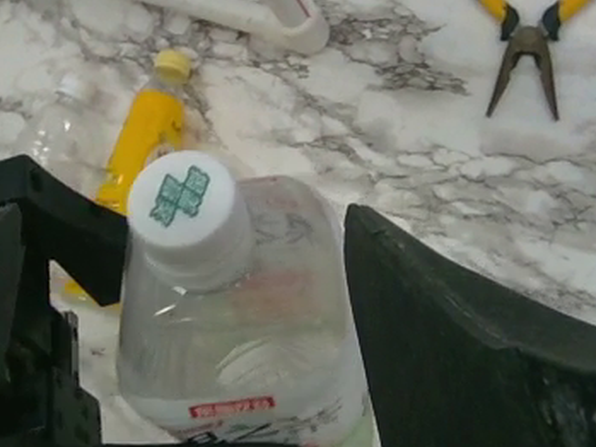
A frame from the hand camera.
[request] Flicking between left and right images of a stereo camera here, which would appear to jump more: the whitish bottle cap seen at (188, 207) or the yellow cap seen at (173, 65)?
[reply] the whitish bottle cap
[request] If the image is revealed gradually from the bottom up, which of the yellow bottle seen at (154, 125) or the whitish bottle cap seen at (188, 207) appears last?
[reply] the yellow bottle
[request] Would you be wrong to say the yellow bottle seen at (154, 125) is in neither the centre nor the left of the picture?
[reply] yes
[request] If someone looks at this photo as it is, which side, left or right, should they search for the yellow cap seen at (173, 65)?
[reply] left
